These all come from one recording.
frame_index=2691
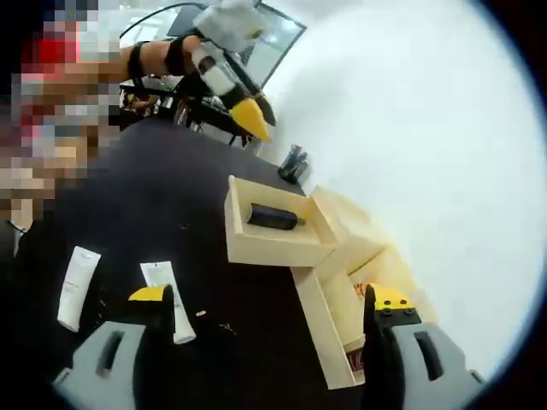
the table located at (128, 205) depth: 233 millimeters
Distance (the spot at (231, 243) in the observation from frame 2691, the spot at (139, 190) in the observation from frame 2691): 218 millimeters
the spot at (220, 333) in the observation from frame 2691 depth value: 176 millimeters
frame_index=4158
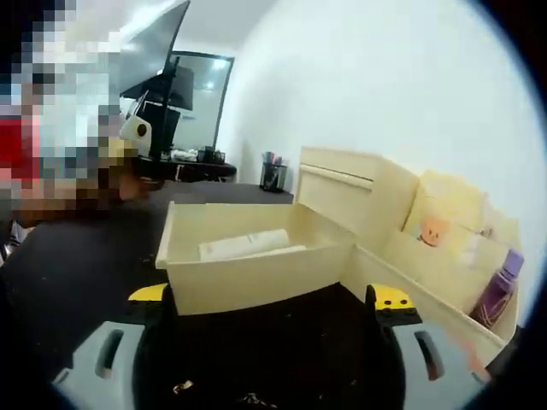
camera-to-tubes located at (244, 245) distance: 209 millimeters
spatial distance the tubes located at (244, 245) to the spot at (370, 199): 149 millimeters
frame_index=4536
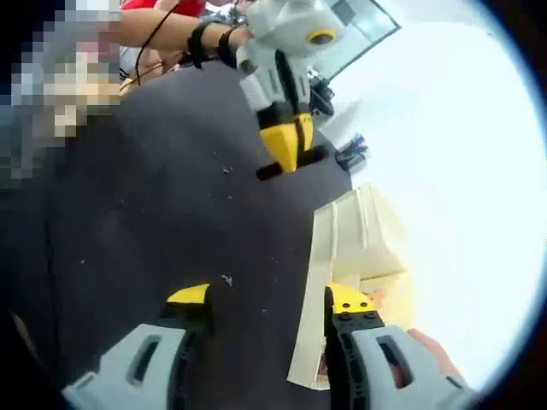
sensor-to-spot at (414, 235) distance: 340 millimeters
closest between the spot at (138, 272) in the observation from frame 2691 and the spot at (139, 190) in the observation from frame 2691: The spot at (138, 272) in the observation from frame 2691
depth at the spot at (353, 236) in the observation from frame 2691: 248 millimeters
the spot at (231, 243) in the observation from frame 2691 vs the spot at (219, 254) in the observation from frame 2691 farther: The spot at (219, 254) in the observation from frame 2691
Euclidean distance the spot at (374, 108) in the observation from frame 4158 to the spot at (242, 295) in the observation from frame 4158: 454 millimeters
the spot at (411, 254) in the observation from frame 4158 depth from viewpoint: 159 millimeters
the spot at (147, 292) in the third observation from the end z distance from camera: 78 millimeters
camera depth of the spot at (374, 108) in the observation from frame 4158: 337 millimeters
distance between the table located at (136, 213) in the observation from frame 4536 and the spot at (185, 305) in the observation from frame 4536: 155 millimeters
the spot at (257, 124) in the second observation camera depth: 993 millimeters
